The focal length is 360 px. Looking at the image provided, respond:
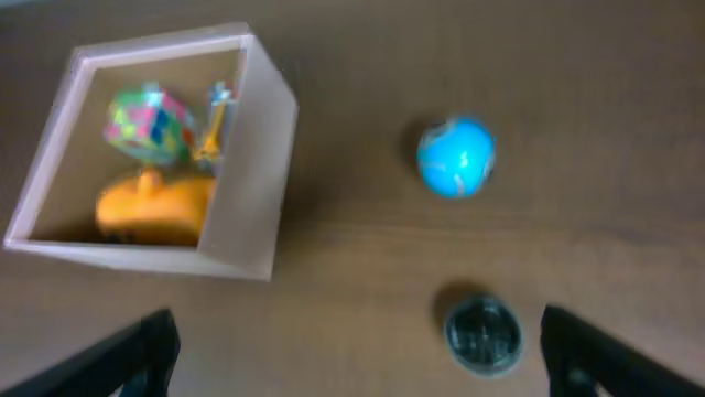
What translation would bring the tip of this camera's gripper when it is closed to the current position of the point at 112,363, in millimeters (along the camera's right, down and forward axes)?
(-48, -1, -23)

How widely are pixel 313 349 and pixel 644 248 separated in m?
0.26

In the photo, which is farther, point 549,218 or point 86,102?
point 86,102

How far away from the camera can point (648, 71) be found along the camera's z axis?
29.8 cm

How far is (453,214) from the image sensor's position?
301 millimetres

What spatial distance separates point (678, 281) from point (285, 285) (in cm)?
29.4

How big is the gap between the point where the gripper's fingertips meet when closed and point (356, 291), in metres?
0.21

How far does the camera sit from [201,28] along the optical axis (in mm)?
458

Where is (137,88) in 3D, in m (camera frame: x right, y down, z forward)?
(-0.221, -0.113, 0.370)

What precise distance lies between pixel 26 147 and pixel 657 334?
27.31 inches

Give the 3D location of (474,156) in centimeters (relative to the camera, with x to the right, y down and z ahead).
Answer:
(9.0, -2.9, 25.7)

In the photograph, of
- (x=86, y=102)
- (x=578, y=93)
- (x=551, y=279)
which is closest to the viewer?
(x=551, y=279)

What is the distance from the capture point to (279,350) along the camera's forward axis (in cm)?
30.0

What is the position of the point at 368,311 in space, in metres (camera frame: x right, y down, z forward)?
(0.016, 0.094, 0.292)

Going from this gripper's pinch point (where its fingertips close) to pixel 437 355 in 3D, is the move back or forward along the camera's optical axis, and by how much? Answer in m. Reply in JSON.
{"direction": "forward", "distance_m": 0.174}

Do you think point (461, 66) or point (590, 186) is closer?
point (590, 186)

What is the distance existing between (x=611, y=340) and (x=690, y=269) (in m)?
0.26

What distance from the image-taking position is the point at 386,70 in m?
0.36

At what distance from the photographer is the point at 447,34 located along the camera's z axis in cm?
36.0

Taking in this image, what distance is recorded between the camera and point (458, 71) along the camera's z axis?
344mm

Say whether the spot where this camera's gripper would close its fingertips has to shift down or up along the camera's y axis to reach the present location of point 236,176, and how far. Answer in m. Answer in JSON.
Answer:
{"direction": "up", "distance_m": 0.050}

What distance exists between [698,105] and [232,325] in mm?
424

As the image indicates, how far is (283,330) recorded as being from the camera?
0.30m

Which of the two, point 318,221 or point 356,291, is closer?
point 356,291

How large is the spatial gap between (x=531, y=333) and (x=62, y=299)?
0.45 metres

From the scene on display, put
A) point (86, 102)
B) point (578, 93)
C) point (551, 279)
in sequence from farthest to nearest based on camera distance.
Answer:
point (86, 102) > point (578, 93) > point (551, 279)

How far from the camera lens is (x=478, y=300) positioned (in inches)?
9.96
